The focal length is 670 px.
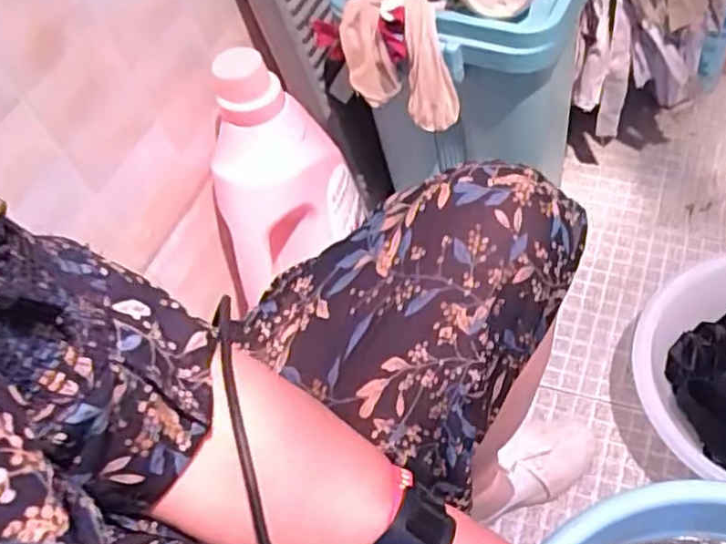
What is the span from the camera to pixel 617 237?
924 mm

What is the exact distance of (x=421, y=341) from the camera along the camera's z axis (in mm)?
385

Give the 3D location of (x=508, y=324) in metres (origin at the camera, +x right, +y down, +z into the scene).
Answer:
(0.091, 0.033, 0.398)

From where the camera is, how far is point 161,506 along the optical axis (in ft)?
1.104

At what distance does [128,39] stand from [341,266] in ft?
1.152

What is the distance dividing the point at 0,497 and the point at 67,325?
0.099 m

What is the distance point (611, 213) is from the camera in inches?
37.44

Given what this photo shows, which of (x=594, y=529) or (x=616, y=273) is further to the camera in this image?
(x=616, y=273)

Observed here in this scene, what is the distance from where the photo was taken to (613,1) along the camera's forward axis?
2.726 ft

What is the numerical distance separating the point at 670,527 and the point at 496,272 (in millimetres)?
370

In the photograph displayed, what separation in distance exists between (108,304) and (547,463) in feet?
1.757

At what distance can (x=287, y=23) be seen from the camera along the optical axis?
0.755 meters

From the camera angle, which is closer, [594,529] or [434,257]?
[434,257]

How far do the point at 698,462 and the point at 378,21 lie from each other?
54.2cm

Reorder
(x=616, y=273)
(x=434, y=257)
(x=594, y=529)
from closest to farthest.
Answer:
(x=434, y=257)
(x=594, y=529)
(x=616, y=273)

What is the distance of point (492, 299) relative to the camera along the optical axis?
0.377 metres

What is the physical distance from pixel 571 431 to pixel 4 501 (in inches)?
25.82

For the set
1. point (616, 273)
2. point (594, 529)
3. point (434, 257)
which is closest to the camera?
point (434, 257)

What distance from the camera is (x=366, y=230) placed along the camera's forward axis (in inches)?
16.55

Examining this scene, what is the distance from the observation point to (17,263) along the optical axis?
0.894ft

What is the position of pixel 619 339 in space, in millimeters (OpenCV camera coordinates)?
(340, 89, 826)

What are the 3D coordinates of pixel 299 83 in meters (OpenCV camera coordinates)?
(-0.059, -0.205, 0.802)
